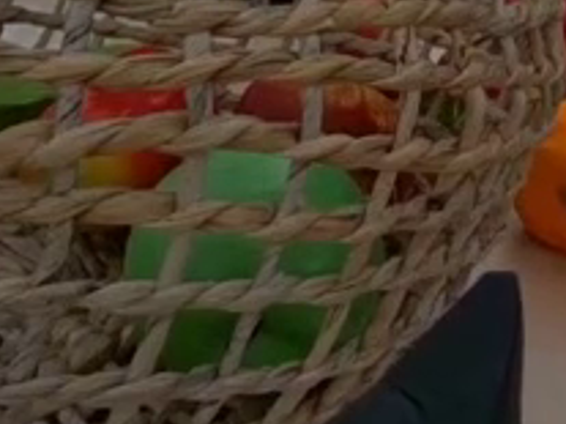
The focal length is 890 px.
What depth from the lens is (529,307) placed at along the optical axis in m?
0.373

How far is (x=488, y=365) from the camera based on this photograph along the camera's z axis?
0.255ft

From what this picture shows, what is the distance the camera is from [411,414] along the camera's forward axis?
0.070 metres

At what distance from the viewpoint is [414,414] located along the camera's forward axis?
0.230ft

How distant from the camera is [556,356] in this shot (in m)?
0.345

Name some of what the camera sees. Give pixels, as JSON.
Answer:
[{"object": "basket", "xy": [72, 75]}]
